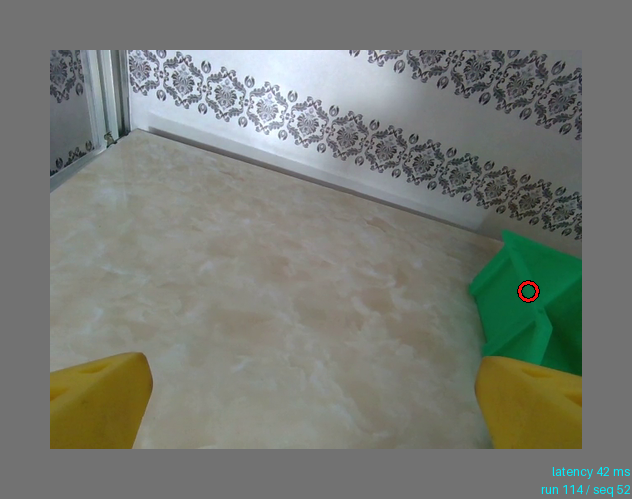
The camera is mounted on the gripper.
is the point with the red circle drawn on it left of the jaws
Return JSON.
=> {"result": false}
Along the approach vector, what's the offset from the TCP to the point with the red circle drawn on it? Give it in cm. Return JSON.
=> {"result_cm": 18.6}
